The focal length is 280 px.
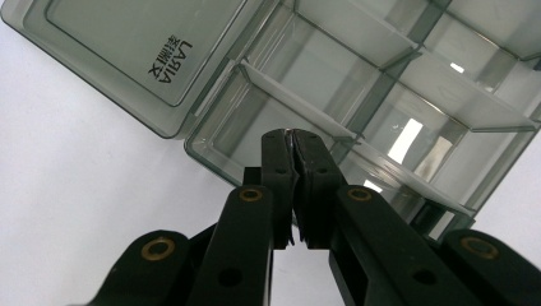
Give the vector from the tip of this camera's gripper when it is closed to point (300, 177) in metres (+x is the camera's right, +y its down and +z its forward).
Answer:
(-0.001, 0.006, -0.027)

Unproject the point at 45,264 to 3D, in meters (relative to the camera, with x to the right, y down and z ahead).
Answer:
(-0.142, 0.070, 0.173)

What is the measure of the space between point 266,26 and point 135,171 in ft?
0.379

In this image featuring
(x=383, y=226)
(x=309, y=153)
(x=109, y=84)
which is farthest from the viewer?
(x=109, y=84)

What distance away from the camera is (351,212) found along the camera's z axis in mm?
66

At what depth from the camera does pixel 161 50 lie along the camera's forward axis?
151mm

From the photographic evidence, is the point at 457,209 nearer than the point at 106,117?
Yes

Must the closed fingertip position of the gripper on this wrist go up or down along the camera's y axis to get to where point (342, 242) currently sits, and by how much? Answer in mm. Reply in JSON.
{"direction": "down", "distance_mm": 22}

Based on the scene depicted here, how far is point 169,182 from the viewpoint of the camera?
0.554 ft

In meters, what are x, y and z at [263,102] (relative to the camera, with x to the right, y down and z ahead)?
(-0.004, -0.030, 0.164)

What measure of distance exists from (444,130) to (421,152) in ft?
0.060

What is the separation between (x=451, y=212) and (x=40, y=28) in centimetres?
24.9

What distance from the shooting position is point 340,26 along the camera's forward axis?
0.478ft

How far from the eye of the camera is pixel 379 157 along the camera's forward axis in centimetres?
13.6

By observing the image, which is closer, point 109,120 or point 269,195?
point 269,195

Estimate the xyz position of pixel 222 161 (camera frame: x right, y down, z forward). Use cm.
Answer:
(-2.8, 0.5, 16.4)

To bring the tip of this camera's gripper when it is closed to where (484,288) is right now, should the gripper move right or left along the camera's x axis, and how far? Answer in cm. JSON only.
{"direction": "right", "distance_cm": 3.0}

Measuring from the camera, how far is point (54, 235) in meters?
0.172

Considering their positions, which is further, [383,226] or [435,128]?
[435,128]

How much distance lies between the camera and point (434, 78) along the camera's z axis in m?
0.136

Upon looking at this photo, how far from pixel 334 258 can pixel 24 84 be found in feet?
0.666

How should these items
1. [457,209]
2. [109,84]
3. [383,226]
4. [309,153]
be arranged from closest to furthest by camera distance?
[383,226] < [309,153] < [457,209] < [109,84]

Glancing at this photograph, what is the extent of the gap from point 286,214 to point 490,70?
0.529 feet

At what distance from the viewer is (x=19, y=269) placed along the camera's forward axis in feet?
0.570

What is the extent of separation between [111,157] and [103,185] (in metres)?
0.018

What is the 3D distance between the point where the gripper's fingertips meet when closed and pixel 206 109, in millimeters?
48

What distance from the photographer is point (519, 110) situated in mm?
161
